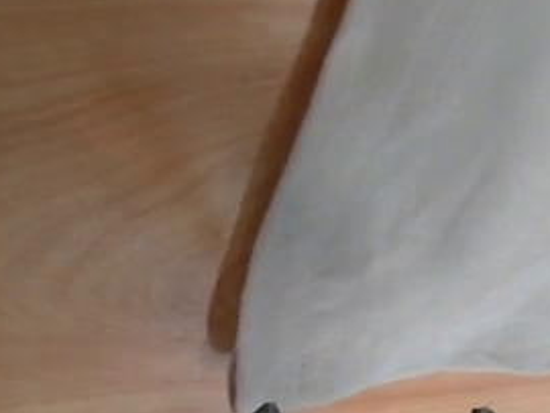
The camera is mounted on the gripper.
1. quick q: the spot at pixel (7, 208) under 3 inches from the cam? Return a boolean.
false
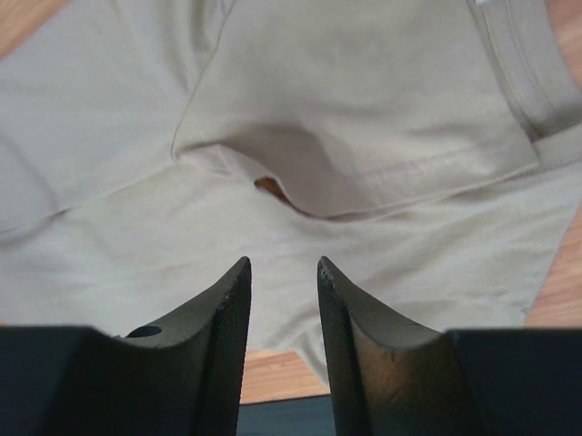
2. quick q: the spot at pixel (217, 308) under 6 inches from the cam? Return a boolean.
true
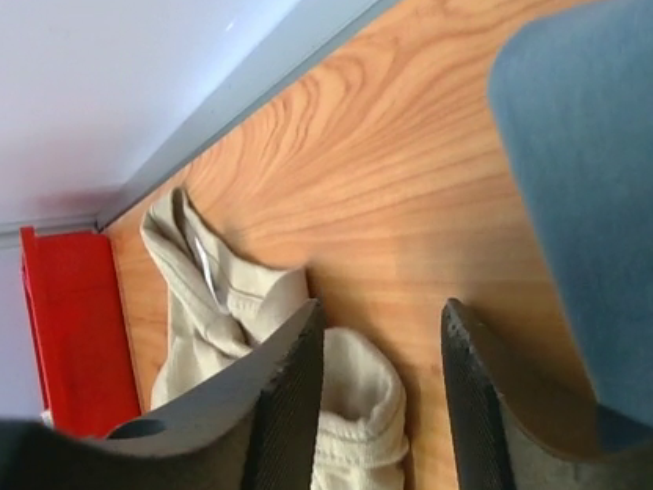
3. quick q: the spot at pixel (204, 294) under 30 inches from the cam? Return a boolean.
true
